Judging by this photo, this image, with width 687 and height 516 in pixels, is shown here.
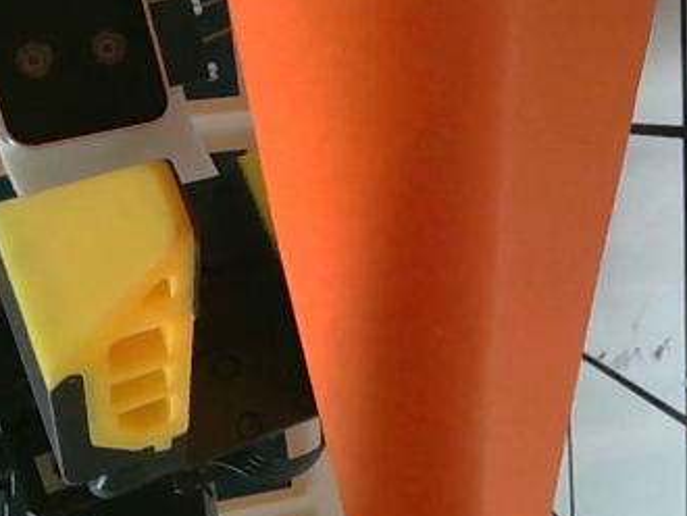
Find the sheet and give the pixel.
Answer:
(434, 157)

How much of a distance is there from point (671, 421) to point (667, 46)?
131 mm

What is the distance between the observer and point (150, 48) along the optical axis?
8.36 inches

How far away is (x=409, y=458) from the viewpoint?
63mm

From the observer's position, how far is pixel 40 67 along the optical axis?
20.2 centimetres

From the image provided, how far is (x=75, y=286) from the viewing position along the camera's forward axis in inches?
5.42

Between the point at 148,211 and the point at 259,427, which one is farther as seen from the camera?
the point at 259,427

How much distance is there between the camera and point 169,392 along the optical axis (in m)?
0.160

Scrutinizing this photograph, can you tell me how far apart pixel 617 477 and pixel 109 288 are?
267mm

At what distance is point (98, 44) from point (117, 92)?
0.040 ft

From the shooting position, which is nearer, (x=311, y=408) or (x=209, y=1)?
(x=311, y=408)

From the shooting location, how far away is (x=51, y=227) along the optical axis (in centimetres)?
13.8

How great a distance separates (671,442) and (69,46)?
0.770ft

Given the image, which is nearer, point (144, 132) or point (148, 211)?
point (148, 211)

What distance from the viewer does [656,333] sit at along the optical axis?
289mm

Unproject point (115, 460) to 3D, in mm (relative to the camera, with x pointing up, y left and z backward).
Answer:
(-41, 45, -167)

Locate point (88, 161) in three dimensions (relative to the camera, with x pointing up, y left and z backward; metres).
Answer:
(0.023, 0.061, -0.205)

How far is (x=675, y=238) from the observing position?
26.8cm
